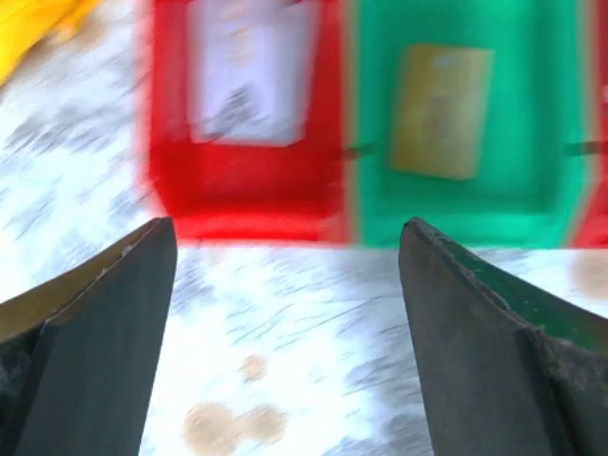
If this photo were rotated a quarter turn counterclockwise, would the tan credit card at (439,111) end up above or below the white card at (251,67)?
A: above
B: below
A
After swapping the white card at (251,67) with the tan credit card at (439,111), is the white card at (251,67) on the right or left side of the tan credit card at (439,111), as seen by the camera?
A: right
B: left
A
